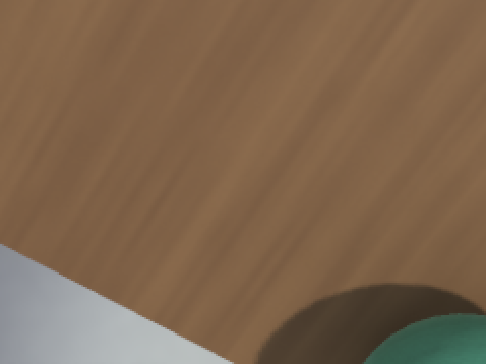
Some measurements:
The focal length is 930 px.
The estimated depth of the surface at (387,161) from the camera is 14 cm.
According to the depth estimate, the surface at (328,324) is 16 cm from the camera.
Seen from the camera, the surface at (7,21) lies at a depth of 14 cm.
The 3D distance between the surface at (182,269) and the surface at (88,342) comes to 2 cm.
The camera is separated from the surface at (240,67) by 14 cm.
